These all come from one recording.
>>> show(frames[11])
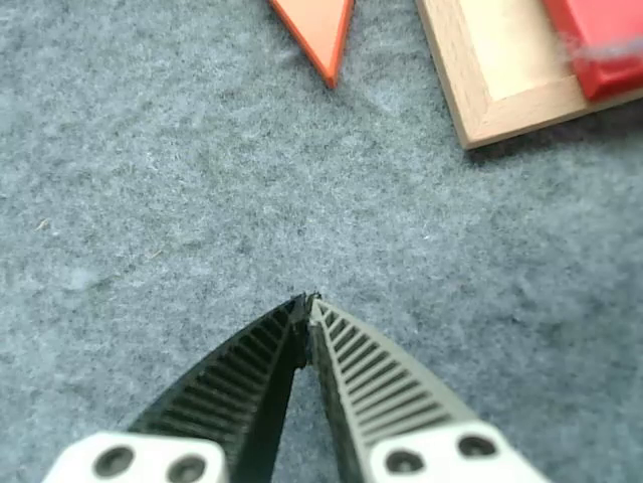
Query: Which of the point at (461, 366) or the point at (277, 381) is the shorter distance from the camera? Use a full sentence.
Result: Of the point at (461, 366) and the point at (277, 381), nearest the camera position is the point at (277, 381).
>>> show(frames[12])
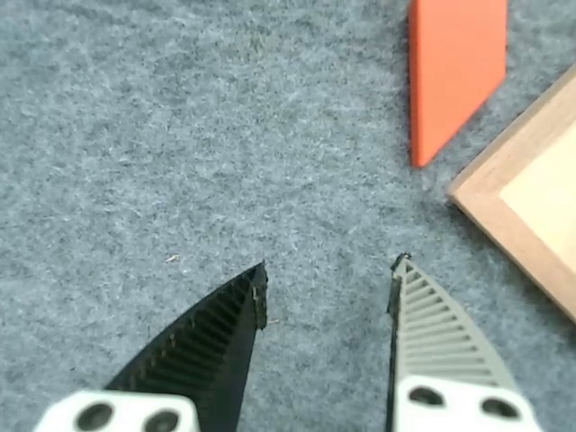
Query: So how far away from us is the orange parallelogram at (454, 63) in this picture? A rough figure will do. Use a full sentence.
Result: Relative to the camera, the orange parallelogram at (454, 63) sits at a depth of 12cm.
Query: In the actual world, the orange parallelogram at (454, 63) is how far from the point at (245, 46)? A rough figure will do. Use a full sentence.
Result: A string stretched from the orange parallelogram at (454, 63) to the point at (245, 46) would measure 6cm.
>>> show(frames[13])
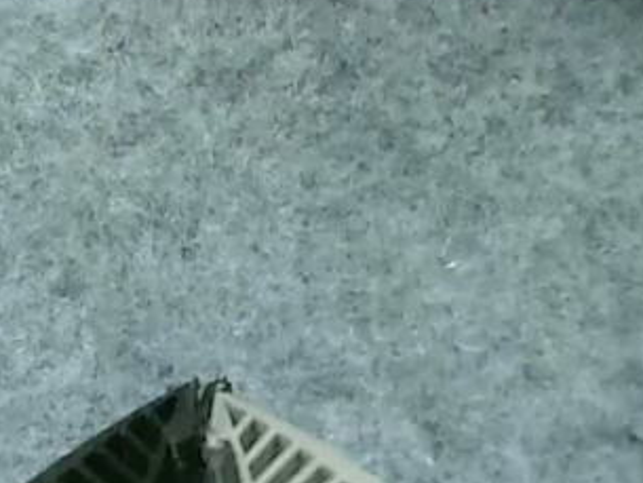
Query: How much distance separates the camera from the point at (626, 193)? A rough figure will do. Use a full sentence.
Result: The photo places the point at (626, 193) at a depth of 13cm.
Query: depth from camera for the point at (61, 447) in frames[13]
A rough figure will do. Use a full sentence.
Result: The photo places the point at (61, 447) in frames[13] at a depth of 13cm.
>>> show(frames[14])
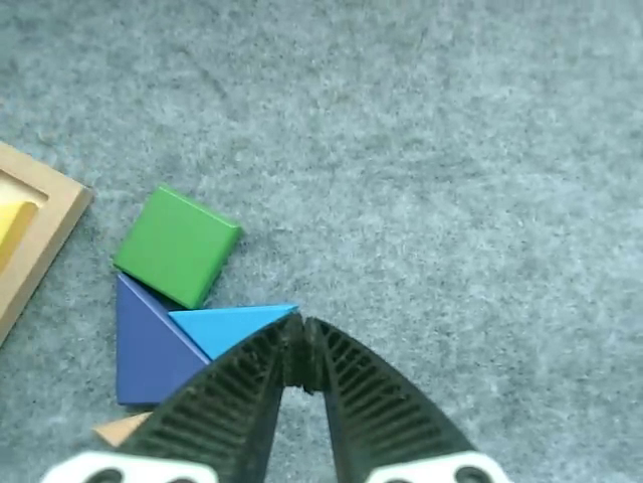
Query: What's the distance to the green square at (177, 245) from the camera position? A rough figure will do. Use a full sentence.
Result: From the viewpoint of this photo, the green square at (177, 245) is 17cm away.
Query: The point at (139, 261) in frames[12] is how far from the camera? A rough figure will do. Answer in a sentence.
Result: The distance between the camera and the point at (139, 261) in frames[12] comes out to 14cm.
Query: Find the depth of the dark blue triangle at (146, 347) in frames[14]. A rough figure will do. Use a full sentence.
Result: The z-distance from the camera to the dark blue triangle at (146, 347) in frames[14] is 16cm.
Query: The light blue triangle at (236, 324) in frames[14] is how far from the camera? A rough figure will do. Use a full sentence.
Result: The range from the camera to the light blue triangle at (236, 324) in frames[14] is 16cm.
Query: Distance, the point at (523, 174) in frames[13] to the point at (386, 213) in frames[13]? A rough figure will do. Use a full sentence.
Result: Taking depth into account, the point at (523, 174) in frames[13] and the point at (386, 213) in frames[13] are 2cm apart.
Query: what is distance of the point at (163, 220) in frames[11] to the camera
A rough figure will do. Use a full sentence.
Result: The estimated depth of the point at (163, 220) in frames[11] from the camera is 14cm.
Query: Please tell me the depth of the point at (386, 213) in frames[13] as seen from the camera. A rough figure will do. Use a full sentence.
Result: Along the camera's viewing axis, the point at (386, 213) in frames[13] is 13cm out.
